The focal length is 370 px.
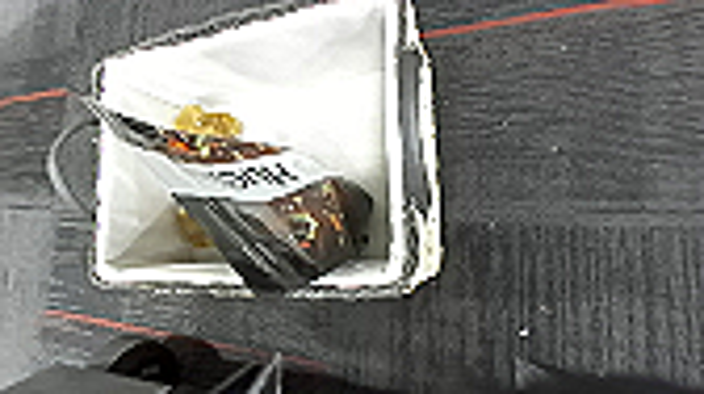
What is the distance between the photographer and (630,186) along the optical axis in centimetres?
38.1

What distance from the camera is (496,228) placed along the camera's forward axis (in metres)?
0.425

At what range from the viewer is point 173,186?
0.238 meters

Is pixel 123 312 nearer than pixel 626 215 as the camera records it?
No

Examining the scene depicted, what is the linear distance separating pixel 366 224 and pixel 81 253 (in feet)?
1.893

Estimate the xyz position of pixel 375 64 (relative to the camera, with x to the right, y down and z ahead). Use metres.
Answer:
(0.042, -0.170, 0.459)

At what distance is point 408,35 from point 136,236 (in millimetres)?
404

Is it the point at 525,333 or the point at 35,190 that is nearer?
the point at 525,333

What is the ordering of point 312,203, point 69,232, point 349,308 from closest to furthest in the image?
point 312,203, point 349,308, point 69,232

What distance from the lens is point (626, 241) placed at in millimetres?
377

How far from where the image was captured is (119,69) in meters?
0.460

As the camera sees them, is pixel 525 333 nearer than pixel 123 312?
Yes

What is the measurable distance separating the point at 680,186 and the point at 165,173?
1.563ft

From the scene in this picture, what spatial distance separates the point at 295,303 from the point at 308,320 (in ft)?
0.097

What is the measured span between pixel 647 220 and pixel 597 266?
0.067 meters

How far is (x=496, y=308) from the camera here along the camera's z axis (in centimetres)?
41.6

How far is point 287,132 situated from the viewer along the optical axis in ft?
1.718

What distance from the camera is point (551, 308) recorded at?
0.396 m

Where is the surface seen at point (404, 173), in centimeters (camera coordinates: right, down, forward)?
(5.1, -2.2, 29.9)

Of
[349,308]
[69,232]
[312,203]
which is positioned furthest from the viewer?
[69,232]

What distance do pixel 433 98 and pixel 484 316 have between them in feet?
0.895

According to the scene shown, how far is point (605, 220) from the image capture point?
386 millimetres

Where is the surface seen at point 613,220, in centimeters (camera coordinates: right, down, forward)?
(28.7, 2.1, 38.3)
